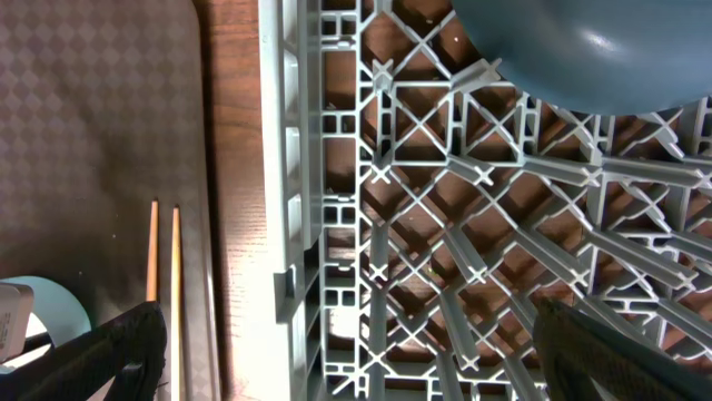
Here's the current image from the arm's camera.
Could you estimate how far the large dark blue bowl at 579,56 is from the fingertips of the gripper (inches)? Leave out the unit. Answer: 6.6
